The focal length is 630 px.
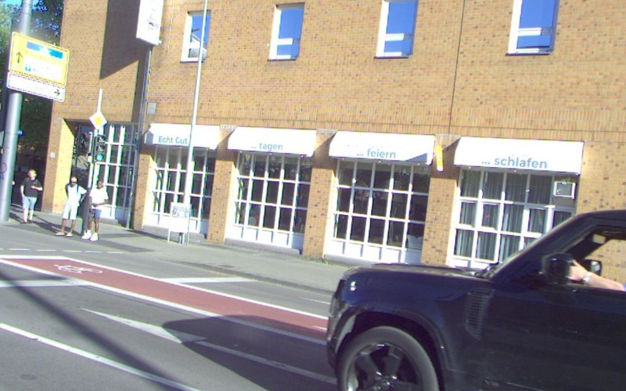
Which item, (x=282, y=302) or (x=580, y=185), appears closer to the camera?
(x=282, y=302)

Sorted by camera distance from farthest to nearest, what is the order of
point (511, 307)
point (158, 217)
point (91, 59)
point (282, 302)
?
1. point (91, 59)
2. point (158, 217)
3. point (282, 302)
4. point (511, 307)

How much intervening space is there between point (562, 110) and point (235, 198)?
10.8 meters

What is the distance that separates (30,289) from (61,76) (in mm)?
15217

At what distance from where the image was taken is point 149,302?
925 cm

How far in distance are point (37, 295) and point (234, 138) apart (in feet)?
41.8

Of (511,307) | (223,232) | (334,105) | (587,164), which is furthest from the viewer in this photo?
(223,232)

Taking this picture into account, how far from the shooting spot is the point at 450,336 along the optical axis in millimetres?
4691

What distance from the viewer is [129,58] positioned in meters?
24.3

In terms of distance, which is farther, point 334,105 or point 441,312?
point 334,105

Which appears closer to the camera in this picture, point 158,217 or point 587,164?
point 587,164

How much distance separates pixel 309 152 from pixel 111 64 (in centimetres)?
1016

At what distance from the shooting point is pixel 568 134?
16.0 m

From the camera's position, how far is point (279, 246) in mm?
20238

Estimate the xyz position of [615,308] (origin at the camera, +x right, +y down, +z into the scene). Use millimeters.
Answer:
(1946, 699, 4045)

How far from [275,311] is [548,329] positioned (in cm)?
650

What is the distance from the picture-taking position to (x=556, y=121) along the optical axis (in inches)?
634

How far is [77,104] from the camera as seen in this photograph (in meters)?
25.5

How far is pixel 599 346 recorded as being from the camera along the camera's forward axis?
3965 mm

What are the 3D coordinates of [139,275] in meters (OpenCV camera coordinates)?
(-3.47, 1.55, 12.33)

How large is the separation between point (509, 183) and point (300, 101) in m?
6.94

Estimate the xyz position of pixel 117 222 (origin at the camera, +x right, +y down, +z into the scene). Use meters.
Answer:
(-7.56, 1.03, 23.95)

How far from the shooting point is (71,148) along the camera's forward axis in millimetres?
26371
